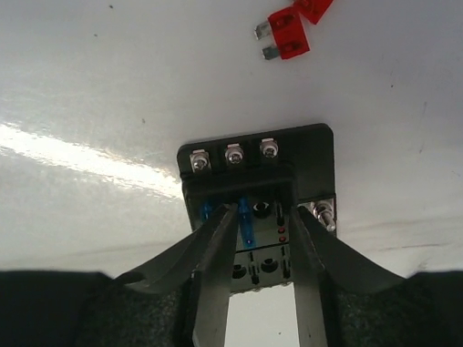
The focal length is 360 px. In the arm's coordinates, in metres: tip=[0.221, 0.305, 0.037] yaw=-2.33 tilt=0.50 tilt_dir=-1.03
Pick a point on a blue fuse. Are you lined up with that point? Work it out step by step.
Blue fuse: at (245, 215)
Spot straight below the gripper: (253, 202)
Offset right in the picture ~ -0.004 m
Offset up in the picture ~ -0.005 m
Picture right, in the arm's axes = (cos(yaw), sin(yaw)) = (cos(-2.33), sin(-2.33)) = (-0.688, -0.725)
Picture up, in the arm's axes = (-sin(yaw), cos(yaw)) = (0.725, -0.688)
Move = offset right * picture right + offset up * picture up = -0.004 * (-0.688, -0.725) + (-0.005) * (0.725, -0.688) = (-0.001, 0.006) m
New position = tip + move = (0.221, 0.305) + (-0.001, 0.006) = (0.220, 0.311) m
Distance to move = sqrt((-0.001)**2 + 0.006**2) = 0.006 m
Lined up (within 0.02 m)? 0.006 < 0.02, so yes
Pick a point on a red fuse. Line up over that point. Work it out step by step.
Red fuse: at (283, 25)
Spot straight below the gripper: (253, 202)
Offset right in the picture ~ 0.015 m
Offset up in the picture ~ 0.072 m
Picture right, in the arm's axes = (cos(yaw), sin(yaw)) = (cos(-2.33), sin(-2.33)) = (-0.688, -0.725)
Picture up, in the arm's axes = (-sin(yaw), cos(yaw)) = (0.725, -0.688)
Move = offset right * picture right + offset up * picture up = 0.015 * (-0.688, -0.725) + 0.072 * (0.725, -0.688) = (0.042, -0.060) m
New position = tip + move = (0.221, 0.305) + (0.042, -0.060) = (0.263, 0.245) m
Distance to move = sqrt(0.042**2 + (-0.060)**2) = 0.073 m
Lined up to begin with (within 0.02 m)? 0.073 >= 0.02, so no
